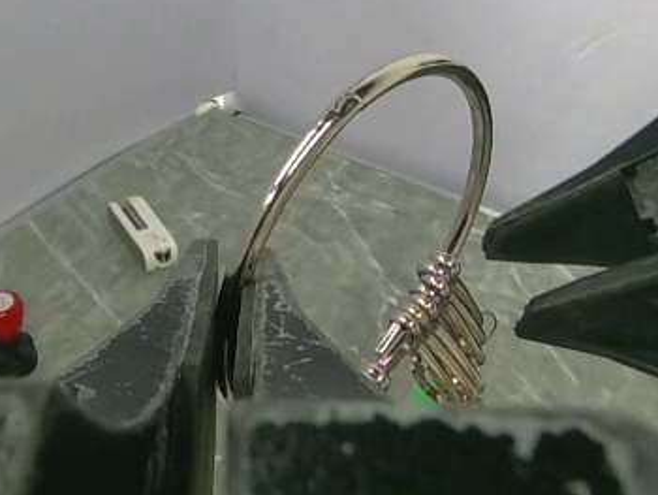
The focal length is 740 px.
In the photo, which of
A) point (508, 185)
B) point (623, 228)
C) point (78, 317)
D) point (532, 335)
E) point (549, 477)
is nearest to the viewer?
point (549, 477)

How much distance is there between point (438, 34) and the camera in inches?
33.19

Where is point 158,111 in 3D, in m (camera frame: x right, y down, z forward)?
(-0.224, -0.178, 0.946)

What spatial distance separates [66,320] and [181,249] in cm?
14.3

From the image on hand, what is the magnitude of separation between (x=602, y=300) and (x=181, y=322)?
15.0cm

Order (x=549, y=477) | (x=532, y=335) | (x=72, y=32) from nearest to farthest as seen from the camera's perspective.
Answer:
(x=549, y=477), (x=532, y=335), (x=72, y=32)

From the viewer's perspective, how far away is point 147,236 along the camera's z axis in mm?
741

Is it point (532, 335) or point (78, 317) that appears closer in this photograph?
point (532, 335)

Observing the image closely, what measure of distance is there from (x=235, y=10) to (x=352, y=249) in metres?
0.405

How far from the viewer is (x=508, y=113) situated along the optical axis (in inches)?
33.56

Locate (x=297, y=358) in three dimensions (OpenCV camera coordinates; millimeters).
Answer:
(-4, 13, 89)

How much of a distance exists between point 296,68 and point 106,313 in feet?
1.468

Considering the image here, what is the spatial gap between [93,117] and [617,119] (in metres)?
0.588

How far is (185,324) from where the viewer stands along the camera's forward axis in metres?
0.099

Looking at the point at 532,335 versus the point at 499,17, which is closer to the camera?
the point at 532,335

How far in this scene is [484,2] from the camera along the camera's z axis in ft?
2.619

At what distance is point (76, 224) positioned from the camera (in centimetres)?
79.0

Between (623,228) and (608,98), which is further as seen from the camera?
(608,98)

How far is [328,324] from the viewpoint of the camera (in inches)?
27.84

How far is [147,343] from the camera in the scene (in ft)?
0.304

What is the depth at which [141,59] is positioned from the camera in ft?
2.870

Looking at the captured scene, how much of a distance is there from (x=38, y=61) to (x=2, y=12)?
7.3 cm

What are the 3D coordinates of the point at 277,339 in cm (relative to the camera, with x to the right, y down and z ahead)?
(-0.7, 1.2, 9.5)
